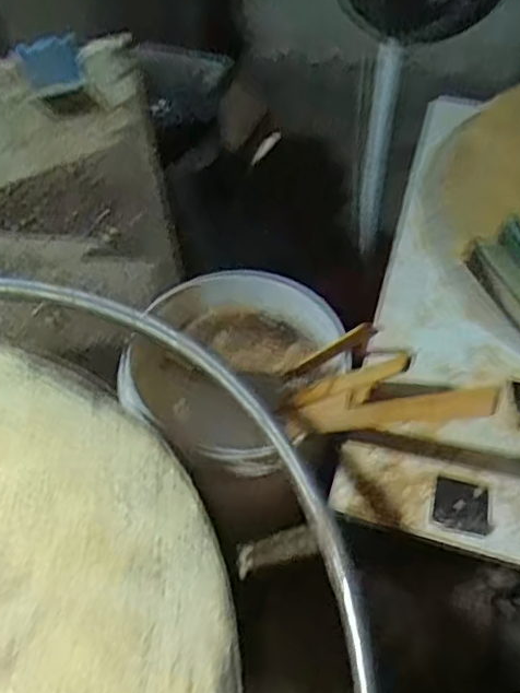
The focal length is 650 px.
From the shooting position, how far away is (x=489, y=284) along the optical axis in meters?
0.797

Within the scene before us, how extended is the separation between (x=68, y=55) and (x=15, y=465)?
500 millimetres

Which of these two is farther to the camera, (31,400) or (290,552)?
(31,400)

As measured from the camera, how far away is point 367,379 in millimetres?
731

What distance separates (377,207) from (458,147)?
66.1 cm

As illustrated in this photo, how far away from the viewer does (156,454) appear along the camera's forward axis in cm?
54.0

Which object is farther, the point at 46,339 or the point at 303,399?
the point at 46,339

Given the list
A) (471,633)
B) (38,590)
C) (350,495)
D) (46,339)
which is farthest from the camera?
(471,633)

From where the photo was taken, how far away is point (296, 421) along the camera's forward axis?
0.775m

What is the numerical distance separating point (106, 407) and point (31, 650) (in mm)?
199

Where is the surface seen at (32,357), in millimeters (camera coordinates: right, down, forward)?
(-215, 11, 610)

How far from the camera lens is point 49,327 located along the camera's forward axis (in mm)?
1000

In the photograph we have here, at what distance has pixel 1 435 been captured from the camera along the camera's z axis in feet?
1.833

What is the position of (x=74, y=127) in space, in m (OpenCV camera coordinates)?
(-0.238, -0.282, 0.832)

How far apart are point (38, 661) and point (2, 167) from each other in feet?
1.994

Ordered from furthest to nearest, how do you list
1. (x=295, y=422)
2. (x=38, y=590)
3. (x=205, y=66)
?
1. (x=205, y=66)
2. (x=295, y=422)
3. (x=38, y=590)

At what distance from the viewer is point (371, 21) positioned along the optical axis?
0.999 meters

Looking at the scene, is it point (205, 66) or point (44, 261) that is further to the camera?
point (205, 66)

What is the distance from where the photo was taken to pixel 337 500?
69.7cm

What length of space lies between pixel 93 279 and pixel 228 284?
0.203 meters

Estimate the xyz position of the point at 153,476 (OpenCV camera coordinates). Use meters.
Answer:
(-0.088, 0.106, 0.532)

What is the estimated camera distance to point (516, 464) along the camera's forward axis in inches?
28.77

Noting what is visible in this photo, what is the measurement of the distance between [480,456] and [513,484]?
0.155 feet
